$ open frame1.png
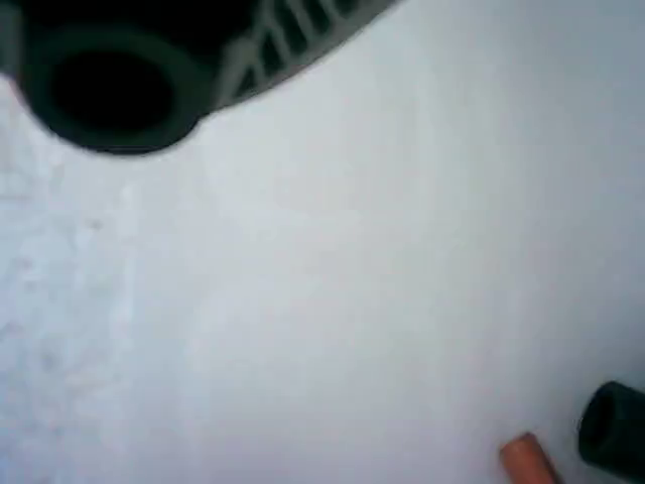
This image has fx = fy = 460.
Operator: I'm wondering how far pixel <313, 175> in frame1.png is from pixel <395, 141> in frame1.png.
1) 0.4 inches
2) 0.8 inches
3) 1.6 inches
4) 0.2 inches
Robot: 3
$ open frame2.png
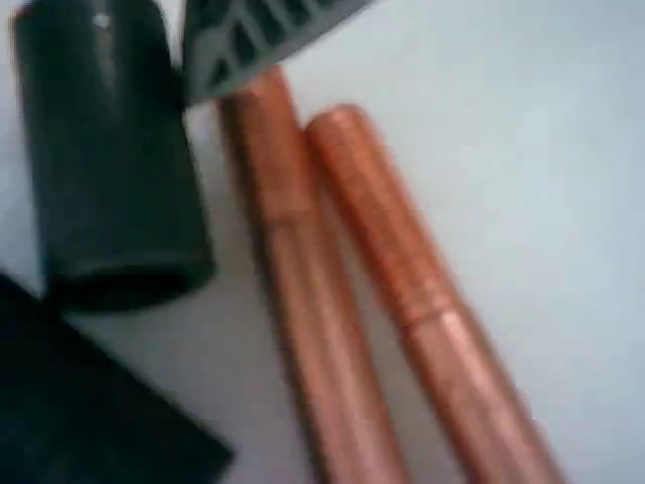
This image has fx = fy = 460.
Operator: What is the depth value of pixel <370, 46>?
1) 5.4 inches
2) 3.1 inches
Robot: 1
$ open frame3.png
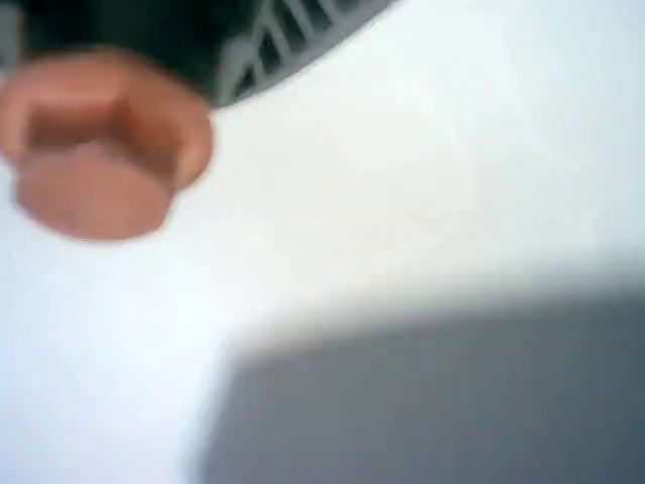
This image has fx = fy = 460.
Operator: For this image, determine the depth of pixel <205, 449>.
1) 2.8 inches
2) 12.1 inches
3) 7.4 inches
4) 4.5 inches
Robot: 3
